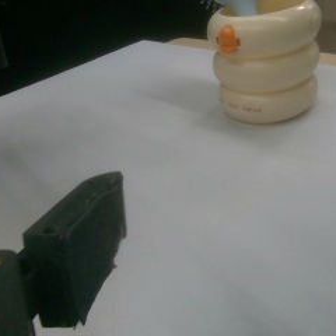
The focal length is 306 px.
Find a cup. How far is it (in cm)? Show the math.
Position in the image: (266, 59)
Endpoints: (213, 62), (316, 62)
Size in the image = 316 - 213 = 103 px
Real size ≈ 9.6 cm
Distance from the camera = focal length × real size / size in the image = 306 × 9.6 / 103 = 28.5 cm
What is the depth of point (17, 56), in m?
0.653
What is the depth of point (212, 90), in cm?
38.8
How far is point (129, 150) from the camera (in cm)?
30.3
